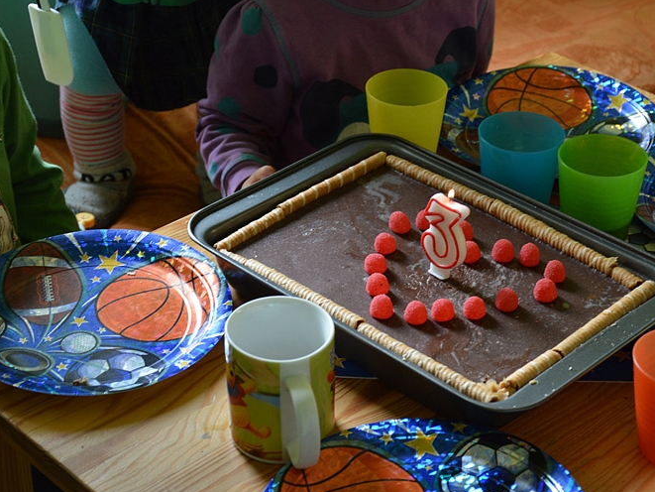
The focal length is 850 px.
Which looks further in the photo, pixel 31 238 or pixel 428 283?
pixel 31 238

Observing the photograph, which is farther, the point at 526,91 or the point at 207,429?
the point at 526,91

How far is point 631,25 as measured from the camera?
2.15 m

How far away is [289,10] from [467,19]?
290 millimetres

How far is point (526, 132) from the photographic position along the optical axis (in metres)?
1.00

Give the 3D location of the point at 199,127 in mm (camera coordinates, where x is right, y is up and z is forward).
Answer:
(-179, 166, 1197)

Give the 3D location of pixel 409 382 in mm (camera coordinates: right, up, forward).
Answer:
(69, -114, 710)

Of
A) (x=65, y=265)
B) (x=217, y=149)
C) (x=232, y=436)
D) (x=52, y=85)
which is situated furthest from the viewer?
(x=52, y=85)

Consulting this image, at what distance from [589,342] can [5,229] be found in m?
0.70

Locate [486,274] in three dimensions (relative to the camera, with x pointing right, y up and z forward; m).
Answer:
(0.15, -0.03, 0.81)

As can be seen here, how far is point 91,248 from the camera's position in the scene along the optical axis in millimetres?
899

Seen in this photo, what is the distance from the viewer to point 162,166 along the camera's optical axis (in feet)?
6.32

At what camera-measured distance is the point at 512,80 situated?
1.21 meters

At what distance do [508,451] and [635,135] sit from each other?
0.58 metres

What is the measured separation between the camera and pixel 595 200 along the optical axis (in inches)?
34.6

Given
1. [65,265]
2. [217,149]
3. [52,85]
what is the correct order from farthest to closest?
[52,85] → [217,149] → [65,265]

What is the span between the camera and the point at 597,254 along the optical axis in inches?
31.8

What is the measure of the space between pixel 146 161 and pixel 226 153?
0.89 metres

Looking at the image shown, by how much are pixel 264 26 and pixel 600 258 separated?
1.89ft

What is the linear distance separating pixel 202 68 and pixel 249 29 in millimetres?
518

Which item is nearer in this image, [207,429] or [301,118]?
[207,429]

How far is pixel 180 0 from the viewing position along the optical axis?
1507 mm

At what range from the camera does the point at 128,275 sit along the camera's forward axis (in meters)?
0.87
